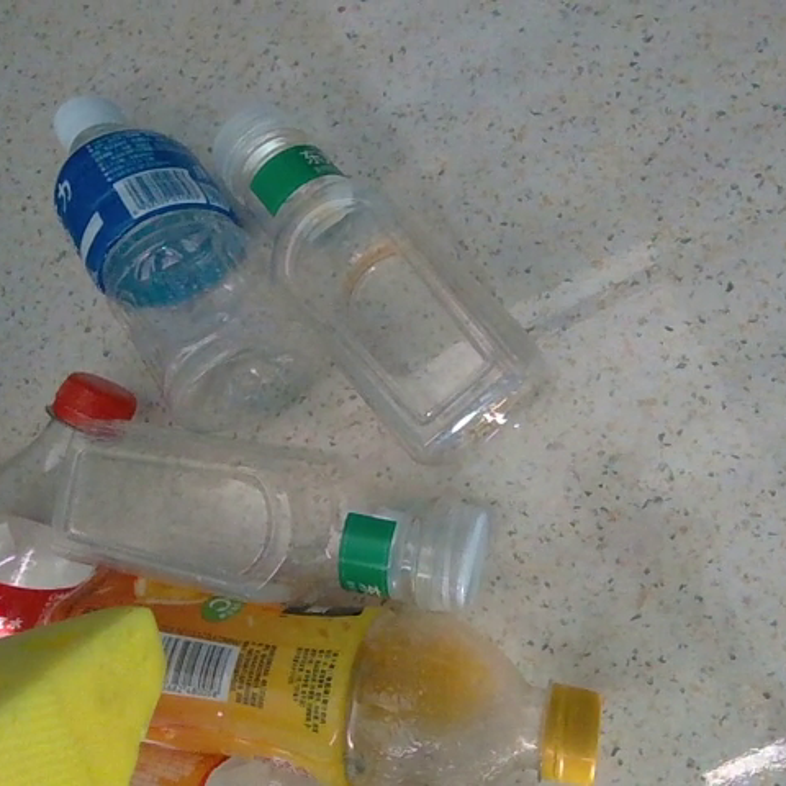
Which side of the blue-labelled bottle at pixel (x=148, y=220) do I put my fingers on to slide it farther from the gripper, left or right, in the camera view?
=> Right.
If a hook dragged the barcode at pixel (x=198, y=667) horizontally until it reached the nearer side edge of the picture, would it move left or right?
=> Left.
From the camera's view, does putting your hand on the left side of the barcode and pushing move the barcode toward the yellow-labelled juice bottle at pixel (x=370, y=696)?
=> Yes.
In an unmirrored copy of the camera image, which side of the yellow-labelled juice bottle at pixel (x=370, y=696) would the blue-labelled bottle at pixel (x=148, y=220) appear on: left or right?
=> Left.
